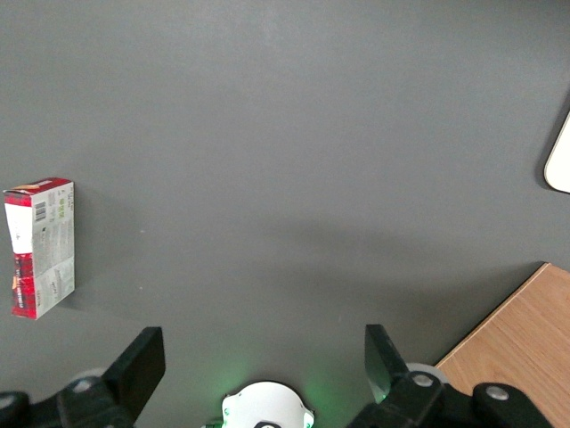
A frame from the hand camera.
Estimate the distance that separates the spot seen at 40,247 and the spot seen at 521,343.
76.2 centimeters
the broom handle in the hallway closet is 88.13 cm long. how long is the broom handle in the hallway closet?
88.13 cm
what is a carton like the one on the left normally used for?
holding packaged goods
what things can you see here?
a red and white carton, a wood-grain surface, black gripper fingers, a rounded white device, a white edge on the right
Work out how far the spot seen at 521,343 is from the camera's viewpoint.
53.0 centimeters
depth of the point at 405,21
49.6 centimeters
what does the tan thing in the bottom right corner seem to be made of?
it looks like it's made of wood or has a wood-grain finish.
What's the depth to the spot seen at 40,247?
53.6 centimeters
